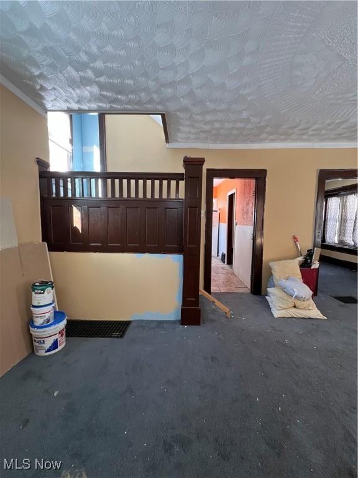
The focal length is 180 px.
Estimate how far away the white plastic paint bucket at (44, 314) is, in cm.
164.3
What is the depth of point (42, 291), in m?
1.653
